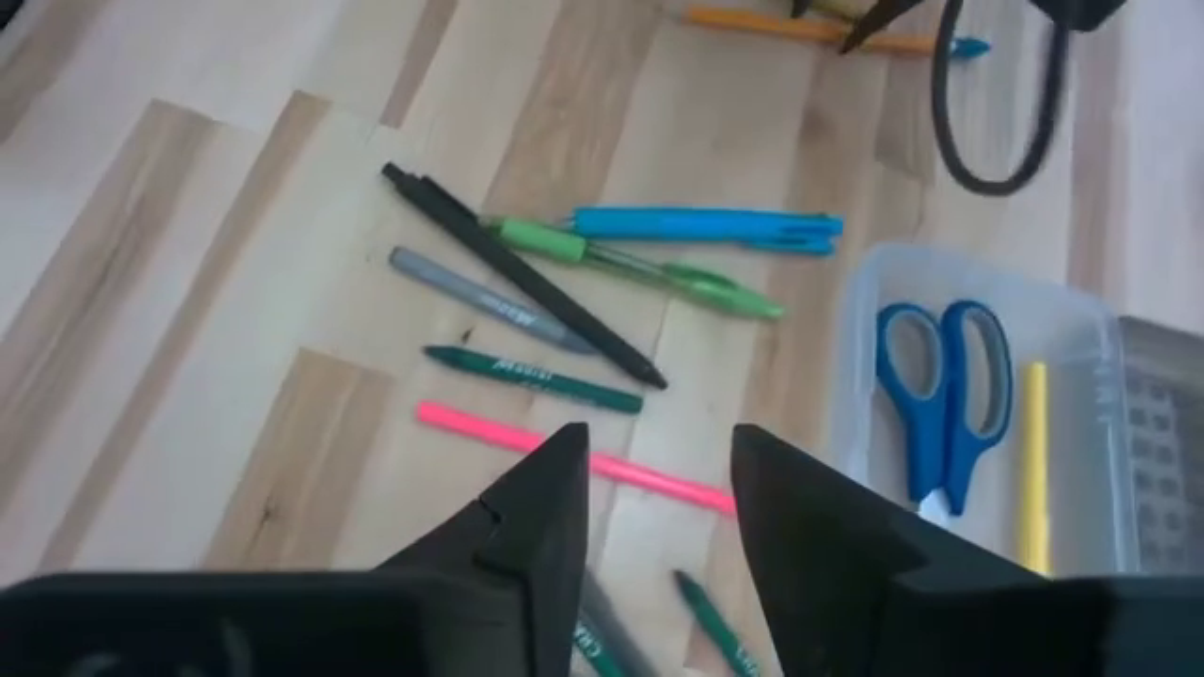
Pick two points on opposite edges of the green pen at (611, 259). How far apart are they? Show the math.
Real size ≈ 13.5 cm
Opposite edges: (488, 222), (781, 311)
Size in the image = √((781 - 488)² + (311 - 222)²) = 306 px
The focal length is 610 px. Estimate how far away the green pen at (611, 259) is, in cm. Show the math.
Depth = focal length · real size / size in the image = 610 · 13.5 / 306 = 26.9 cm
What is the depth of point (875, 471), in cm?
27.3
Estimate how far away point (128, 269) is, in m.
0.219
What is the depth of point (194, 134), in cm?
23.6
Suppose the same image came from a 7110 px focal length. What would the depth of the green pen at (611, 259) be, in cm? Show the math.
Depth = focal length · real size / size in the image = 7110 · 13.5 / 306 = 313.7 cm
